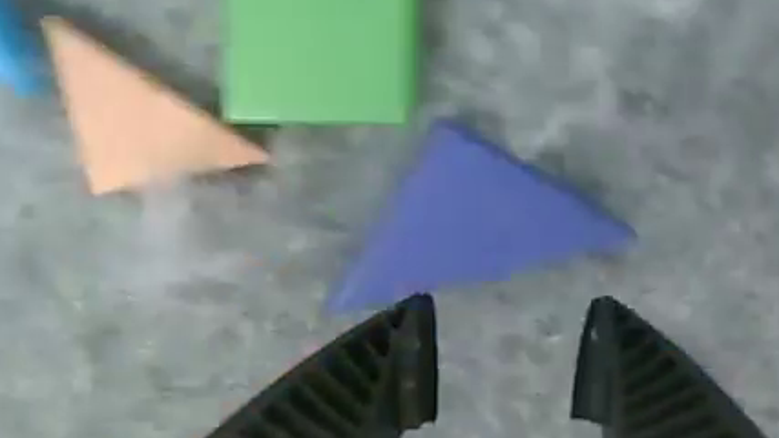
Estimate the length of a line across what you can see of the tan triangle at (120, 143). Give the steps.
True size ≈ 2.6 cm
Edge pixels: (91, 190), (160, 82)
Size in pixels = √((160 − 91)² + (190 − 82)²) = 128 px
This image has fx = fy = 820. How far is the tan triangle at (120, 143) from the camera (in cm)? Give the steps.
Distance from the camera = focal length × true size / size in pixels = 820 × 2.6 / 128 = 16.7 cm
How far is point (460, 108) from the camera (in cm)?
16.8
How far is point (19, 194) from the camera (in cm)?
16.6
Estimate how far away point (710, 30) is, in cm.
16.8
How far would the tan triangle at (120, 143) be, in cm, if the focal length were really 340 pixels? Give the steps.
Distance from the camera = focal length × true size / size in pixels = 340 × 2.6 / 128 = 6.9 cm
